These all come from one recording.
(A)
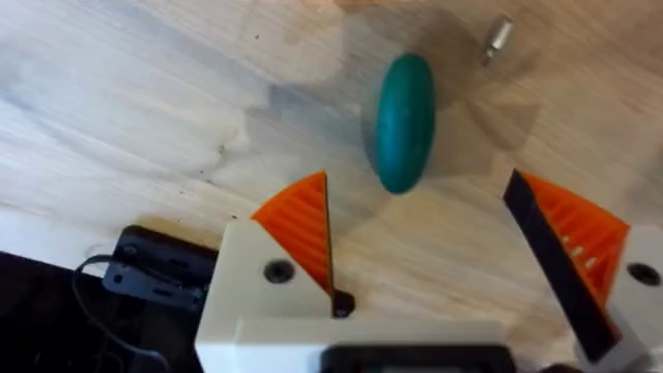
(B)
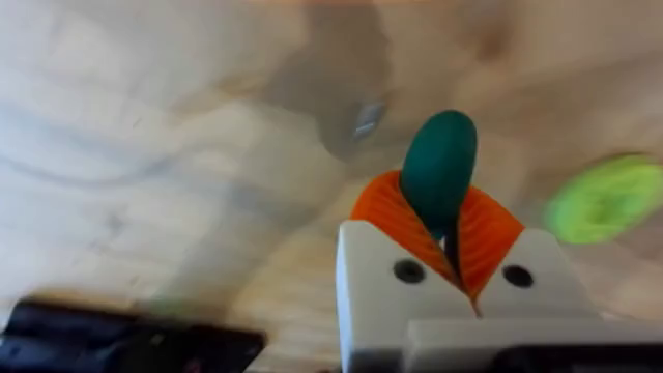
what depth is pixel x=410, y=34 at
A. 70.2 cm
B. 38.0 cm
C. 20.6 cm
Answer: C
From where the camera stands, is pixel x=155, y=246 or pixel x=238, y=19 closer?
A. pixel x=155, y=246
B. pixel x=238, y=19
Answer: B
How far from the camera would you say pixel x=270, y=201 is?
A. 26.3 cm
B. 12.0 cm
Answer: A
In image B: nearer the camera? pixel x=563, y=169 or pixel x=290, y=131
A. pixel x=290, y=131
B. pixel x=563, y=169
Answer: A
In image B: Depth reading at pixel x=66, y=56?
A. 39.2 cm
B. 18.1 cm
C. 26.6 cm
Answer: B
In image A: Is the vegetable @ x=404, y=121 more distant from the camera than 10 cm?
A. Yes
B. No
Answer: A
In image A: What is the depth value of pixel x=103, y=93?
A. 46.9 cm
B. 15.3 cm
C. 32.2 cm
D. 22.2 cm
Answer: D
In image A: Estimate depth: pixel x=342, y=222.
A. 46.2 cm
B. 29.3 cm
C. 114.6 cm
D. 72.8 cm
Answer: B
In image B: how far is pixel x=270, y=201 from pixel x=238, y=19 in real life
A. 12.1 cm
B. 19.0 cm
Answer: A
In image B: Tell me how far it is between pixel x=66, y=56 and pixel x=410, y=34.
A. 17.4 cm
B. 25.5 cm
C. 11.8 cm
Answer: A
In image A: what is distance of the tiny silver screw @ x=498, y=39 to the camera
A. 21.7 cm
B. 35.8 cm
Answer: A
